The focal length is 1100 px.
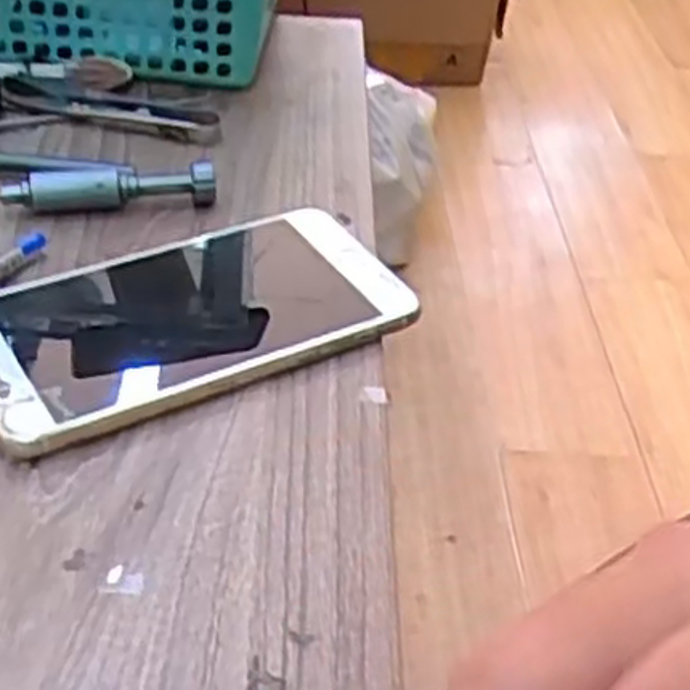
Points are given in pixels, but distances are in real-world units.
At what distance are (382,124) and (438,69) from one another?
1.729ft

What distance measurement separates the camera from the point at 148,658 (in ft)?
0.919

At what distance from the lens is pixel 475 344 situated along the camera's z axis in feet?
5.568

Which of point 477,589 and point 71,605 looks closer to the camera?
point 71,605

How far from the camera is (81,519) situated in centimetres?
31.4

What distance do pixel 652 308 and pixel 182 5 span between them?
4.139ft

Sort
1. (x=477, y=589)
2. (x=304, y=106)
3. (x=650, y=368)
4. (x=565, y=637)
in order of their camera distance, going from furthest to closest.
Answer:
1. (x=650, y=368)
2. (x=477, y=589)
3. (x=304, y=106)
4. (x=565, y=637)

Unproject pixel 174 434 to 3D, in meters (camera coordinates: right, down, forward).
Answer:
(-0.054, 0.028, 0.344)

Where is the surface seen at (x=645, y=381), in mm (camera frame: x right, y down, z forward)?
(406, 49, 1510)

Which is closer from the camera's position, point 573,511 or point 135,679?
point 135,679

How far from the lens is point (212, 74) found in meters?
0.528

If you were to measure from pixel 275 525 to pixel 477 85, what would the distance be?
1965mm

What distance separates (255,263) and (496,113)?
6.595 ft

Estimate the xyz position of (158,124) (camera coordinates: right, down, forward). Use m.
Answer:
(-0.084, -0.099, 0.489)

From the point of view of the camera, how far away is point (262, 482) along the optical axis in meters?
0.331

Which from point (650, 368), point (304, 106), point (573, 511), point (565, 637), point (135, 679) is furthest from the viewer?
point (650, 368)

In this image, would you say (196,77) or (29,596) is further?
(196,77)

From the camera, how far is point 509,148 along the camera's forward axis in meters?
2.100

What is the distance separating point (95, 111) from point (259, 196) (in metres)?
0.096

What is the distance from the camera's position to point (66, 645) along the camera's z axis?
11.10 inches

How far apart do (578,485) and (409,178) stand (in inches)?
21.76

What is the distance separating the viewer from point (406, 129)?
66.86 inches

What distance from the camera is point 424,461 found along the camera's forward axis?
137.5 cm
